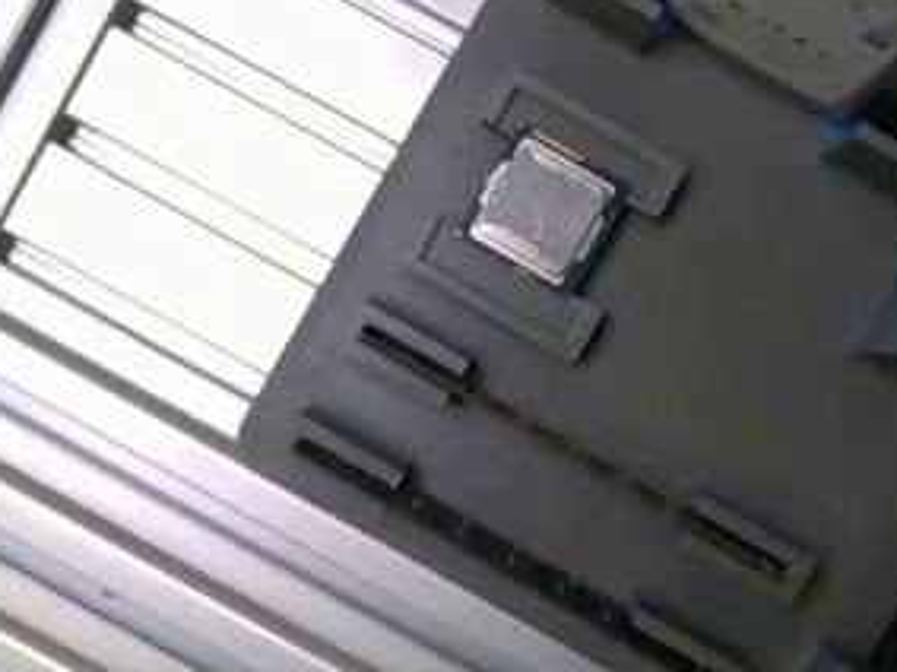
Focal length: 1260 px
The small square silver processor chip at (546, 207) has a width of 3.6 centimeters.
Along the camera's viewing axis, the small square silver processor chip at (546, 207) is 35.2 centimeters out.
